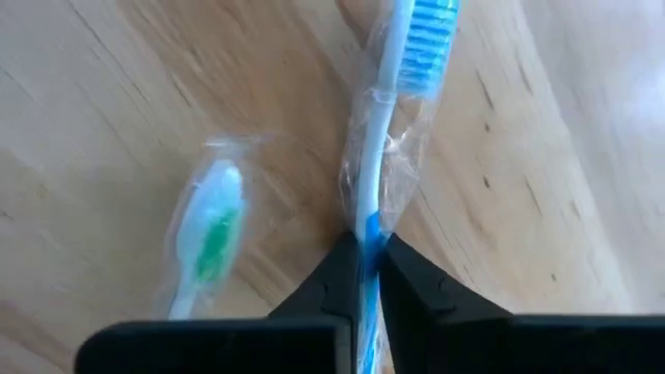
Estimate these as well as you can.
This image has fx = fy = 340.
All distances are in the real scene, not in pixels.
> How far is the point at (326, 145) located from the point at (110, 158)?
Somewhere around 2.1 inches.
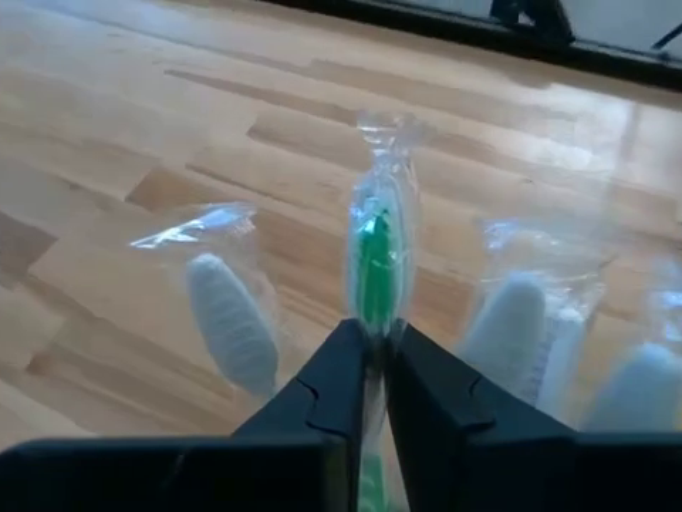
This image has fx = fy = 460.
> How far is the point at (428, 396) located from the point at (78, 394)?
Somewhere around 9.4 inches.
